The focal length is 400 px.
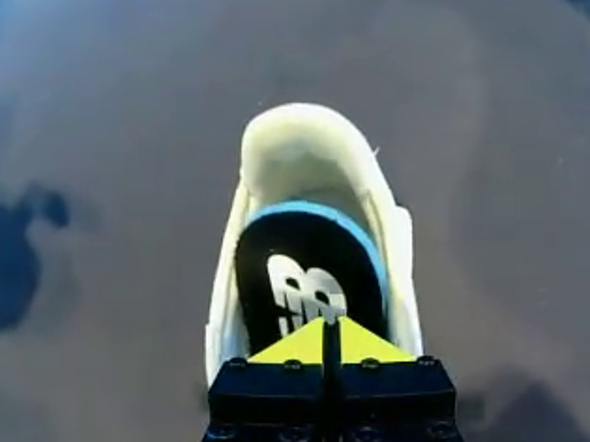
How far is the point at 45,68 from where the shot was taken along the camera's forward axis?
0.343 m

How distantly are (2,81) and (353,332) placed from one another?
480 mm

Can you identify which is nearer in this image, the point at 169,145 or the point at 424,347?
the point at 424,347

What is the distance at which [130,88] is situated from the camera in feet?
1.006

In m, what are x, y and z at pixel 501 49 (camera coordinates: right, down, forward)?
(0.163, -0.133, 0.262)

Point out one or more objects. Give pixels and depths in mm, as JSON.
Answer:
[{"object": "black insole", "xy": [289, 274], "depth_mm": 143}]

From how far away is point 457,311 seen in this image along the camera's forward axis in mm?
212

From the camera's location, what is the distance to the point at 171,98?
295 millimetres

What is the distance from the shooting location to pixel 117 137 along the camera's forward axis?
0.957 feet

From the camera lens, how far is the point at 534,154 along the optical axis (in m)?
0.232

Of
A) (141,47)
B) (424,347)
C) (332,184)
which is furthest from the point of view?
(141,47)

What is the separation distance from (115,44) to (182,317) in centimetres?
27.0

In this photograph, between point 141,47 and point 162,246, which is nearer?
point 162,246

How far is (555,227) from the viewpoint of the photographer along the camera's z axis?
0.215 m

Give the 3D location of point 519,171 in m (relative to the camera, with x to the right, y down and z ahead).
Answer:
(0.148, -0.030, 0.231)

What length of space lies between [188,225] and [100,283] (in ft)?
0.260

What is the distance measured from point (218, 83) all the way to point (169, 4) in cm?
13.3

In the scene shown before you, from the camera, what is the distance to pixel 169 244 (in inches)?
10.03
